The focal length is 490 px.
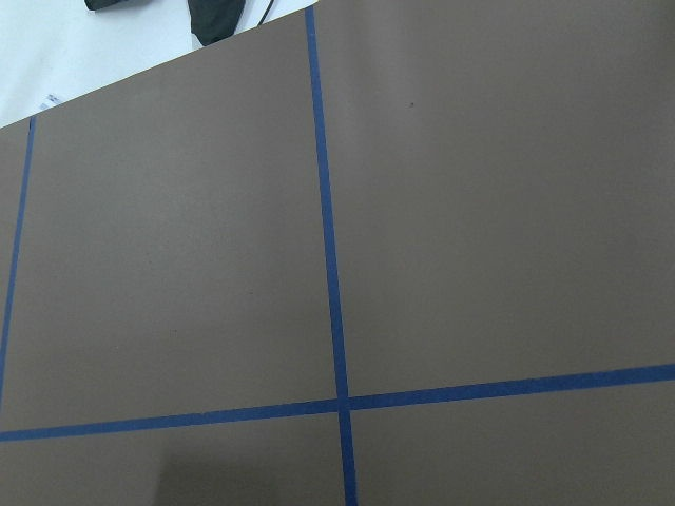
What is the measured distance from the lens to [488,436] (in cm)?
34.4

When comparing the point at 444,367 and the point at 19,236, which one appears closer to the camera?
the point at 444,367

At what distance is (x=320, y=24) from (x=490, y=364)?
36.8cm

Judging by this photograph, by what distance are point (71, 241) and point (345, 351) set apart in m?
0.356

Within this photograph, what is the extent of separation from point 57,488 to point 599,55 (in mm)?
620

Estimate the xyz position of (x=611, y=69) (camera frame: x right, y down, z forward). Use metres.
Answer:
(0.212, -0.144, 0.377)

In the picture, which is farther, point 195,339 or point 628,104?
point 195,339

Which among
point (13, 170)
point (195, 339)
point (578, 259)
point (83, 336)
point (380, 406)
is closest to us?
point (578, 259)

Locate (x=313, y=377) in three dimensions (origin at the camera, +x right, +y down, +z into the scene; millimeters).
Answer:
(-20, 101, 403)

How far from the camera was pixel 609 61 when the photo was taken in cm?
37.9

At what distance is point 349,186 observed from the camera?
437 mm

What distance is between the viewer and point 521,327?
354mm

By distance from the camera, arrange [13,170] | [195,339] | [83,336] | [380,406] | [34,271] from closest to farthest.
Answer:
[380,406]
[195,339]
[83,336]
[34,271]
[13,170]

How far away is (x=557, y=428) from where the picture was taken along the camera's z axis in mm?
329

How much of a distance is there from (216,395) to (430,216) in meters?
0.243

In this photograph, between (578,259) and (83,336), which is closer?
(578,259)

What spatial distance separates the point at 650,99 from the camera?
0.361m

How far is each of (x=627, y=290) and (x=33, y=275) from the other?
23.39 inches

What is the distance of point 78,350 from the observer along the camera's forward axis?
50.7 cm

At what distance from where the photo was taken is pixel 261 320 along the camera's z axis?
436mm

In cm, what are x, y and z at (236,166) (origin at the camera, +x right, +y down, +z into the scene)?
(-10.1, -9.0, 49.2)

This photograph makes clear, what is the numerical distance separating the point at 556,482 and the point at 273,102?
16.03 inches

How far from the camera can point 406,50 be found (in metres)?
0.451
